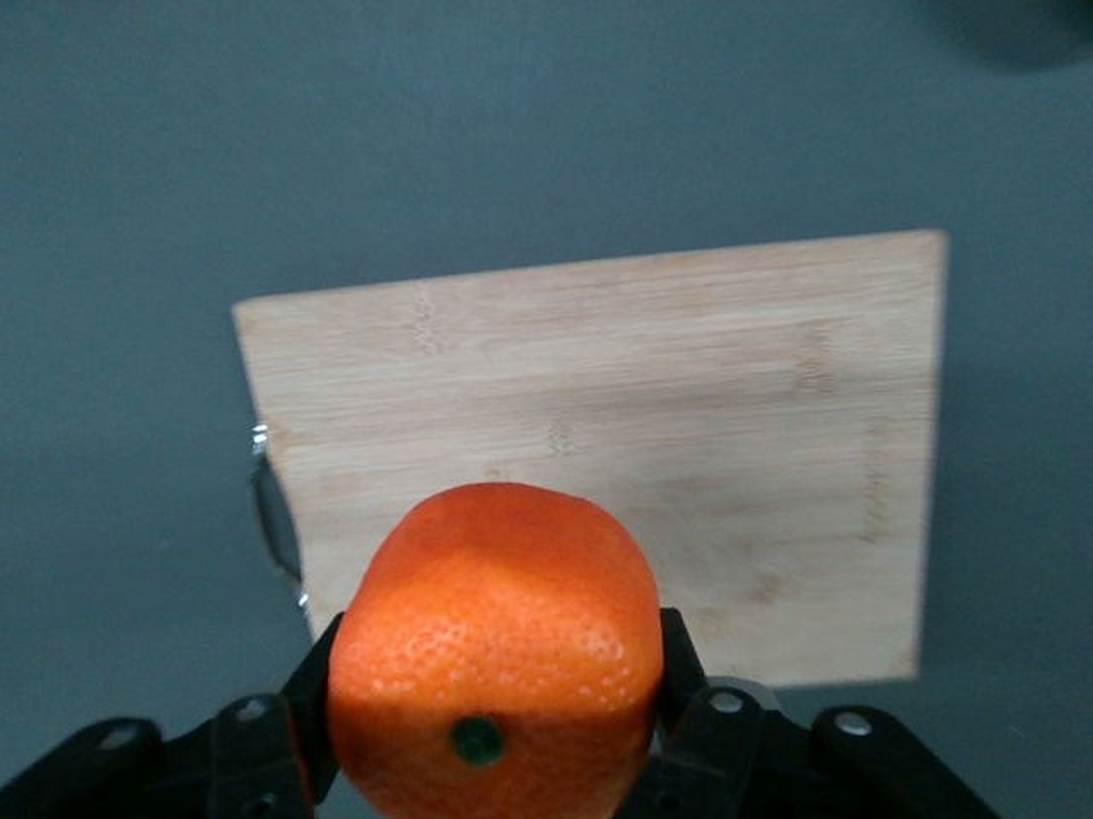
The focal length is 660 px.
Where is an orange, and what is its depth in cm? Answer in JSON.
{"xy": [499, 664], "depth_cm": 10.9}
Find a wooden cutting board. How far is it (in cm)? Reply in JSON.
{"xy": [738, 400], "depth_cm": 32.1}
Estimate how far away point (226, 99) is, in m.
0.303
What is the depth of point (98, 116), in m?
0.307
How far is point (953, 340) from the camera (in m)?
0.321
